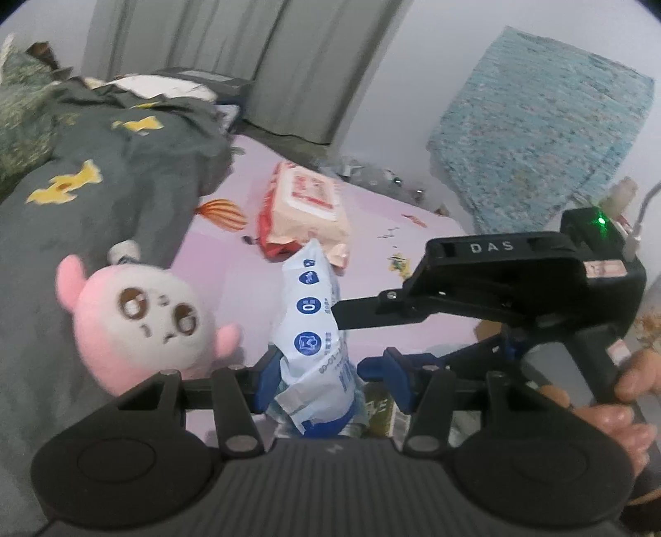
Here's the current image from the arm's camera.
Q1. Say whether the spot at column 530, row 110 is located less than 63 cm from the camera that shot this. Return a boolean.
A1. false

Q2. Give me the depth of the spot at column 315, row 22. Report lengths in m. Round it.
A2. Roughly 1.59 m.

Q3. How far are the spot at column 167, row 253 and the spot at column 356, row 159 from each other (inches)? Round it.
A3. It's about 78 in.

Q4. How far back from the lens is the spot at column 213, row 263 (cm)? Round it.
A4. I'd estimate 31 cm.

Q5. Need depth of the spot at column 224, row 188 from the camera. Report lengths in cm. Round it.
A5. Estimated at 40 cm.

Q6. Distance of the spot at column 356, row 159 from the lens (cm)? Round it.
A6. That's 204 cm.

